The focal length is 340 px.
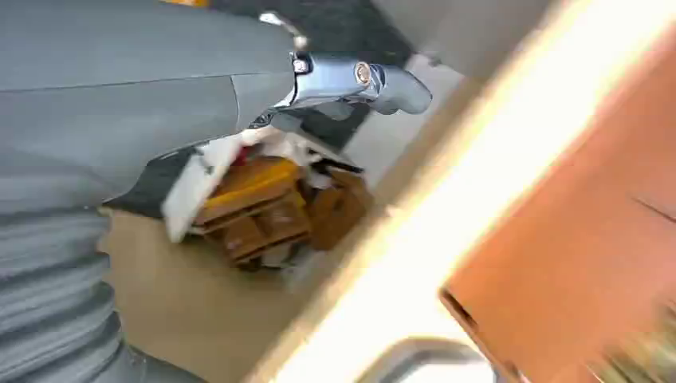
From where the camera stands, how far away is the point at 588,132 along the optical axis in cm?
18.6

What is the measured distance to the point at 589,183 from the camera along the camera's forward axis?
0.581 ft

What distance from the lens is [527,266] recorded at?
0.183 metres

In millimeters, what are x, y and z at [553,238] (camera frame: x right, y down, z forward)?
(111, 24, 179)

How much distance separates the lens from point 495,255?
0.195 m

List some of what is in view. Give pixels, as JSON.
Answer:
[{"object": "blurred organizer", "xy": [262, 208]}]

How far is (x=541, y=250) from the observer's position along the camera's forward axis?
0.594ft

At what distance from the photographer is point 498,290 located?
18.8 centimetres

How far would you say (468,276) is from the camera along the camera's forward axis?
0.201 m

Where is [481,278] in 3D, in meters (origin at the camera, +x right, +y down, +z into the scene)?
(0.080, 0.049, 0.196)

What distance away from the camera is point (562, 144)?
190 mm
